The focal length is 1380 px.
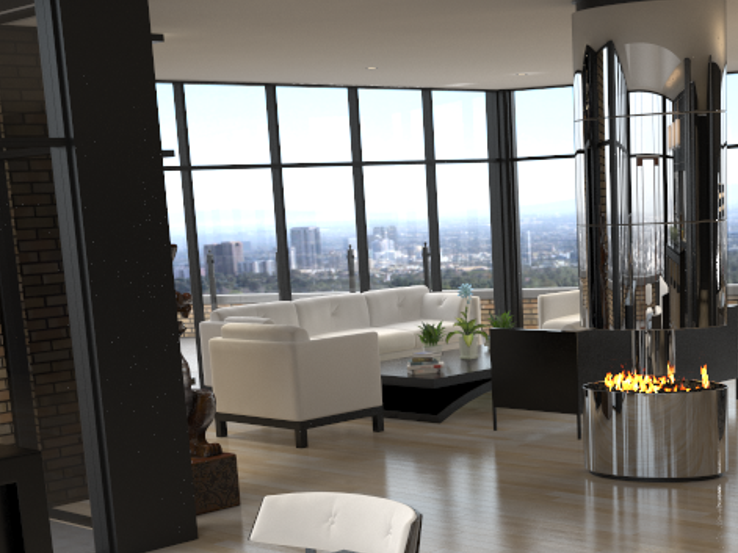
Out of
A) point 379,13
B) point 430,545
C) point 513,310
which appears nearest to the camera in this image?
point 430,545

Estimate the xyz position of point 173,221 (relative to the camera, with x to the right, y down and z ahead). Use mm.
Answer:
(-1646, -439, 12083)

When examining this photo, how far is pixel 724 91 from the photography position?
7.84 m

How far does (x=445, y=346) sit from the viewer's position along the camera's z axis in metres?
13.0

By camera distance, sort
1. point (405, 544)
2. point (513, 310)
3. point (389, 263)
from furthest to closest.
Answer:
point (513, 310) > point (389, 263) > point (405, 544)

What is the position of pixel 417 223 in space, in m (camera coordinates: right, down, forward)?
(0.49, -0.51, 14.06)

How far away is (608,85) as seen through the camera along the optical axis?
7.91 metres

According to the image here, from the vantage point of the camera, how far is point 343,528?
4859 millimetres

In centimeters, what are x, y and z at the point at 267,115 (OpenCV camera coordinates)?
(-89, -140, 1278)

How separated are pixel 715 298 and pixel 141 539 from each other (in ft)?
11.3

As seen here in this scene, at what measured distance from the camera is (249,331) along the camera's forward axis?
1018 centimetres

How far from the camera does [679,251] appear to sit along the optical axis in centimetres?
779

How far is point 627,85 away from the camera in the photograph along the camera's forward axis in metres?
7.83

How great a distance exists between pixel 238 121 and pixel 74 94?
19.1ft

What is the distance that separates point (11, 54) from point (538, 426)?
492 cm

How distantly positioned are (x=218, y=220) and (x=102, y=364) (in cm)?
562

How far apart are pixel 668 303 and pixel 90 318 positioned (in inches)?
125

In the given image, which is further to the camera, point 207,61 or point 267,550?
point 207,61

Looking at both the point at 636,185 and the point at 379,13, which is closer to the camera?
the point at 636,185

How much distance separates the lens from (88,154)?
22.4 feet

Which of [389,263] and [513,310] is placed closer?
[389,263]

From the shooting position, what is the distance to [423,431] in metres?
10.2

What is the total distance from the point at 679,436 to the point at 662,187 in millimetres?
1407
